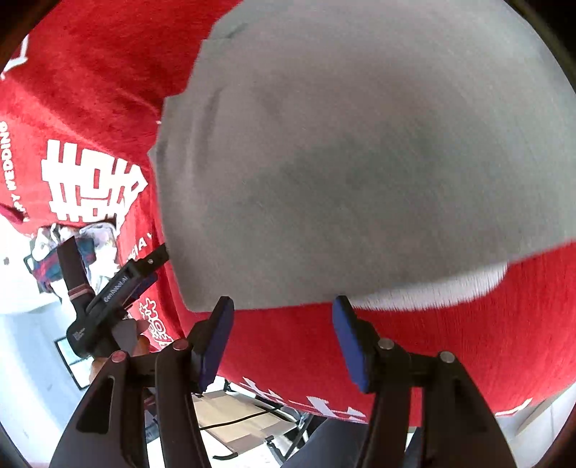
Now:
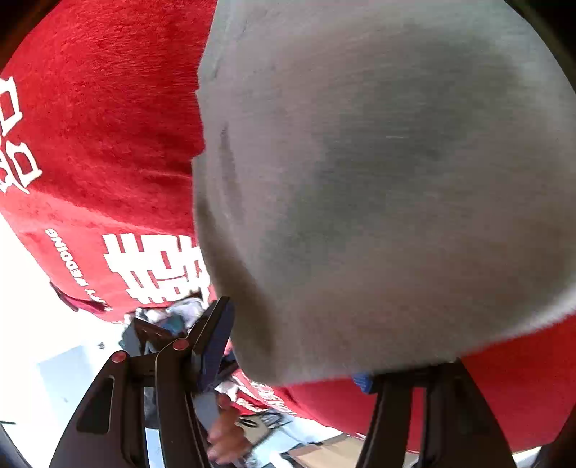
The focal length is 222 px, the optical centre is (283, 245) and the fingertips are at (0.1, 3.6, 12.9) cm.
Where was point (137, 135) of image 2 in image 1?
[132, 56]
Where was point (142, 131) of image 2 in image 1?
[139, 54]
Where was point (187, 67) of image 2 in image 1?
[208, 16]
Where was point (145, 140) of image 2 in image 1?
[137, 63]
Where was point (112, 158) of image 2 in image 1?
[98, 68]
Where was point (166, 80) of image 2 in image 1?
[185, 19]
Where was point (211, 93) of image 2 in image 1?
[218, 51]
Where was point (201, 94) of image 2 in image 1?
[207, 45]
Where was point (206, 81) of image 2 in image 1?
[218, 37]
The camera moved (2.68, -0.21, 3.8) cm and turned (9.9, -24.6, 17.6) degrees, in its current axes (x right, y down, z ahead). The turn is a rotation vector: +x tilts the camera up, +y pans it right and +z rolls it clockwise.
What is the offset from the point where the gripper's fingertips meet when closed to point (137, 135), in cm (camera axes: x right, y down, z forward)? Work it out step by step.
Match in image 1: (132, 56)
Lens distortion: too large to triangulate
Depth ≈ 19.5 cm
Right of the camera ≈ -17.3 cm
Down from the camera ≈ -13.0 cm
Offset = (right, down, depth) - fingertips = (-17.3, -13.0, 19.5) - (0.1, 3.6, 12.9) = (-17.4, -16.6, 6.6) cm
Between the fingers? no
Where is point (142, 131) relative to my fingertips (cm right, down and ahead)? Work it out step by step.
Match in image 1: (139, 54)
Lens distortion: too large to triangulate
Depth ≈ 19.4 cm
Right of the camera ≈ -16.5 cm
Down from the camera ≈ -13.3 cm
Offset = (right, down, depth) - fingertips = (-16.5, -13.3, 19.4) - (0.1, 3.6, 12.9) = (-16.6, -16.9, 6.5) cm
Between the fingers? no
